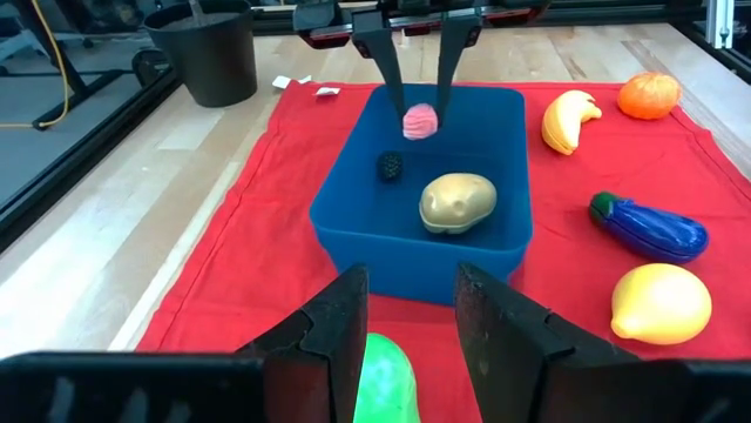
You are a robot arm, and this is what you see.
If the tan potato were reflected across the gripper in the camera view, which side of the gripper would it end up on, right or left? Left
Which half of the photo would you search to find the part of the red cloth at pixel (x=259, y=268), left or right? Left
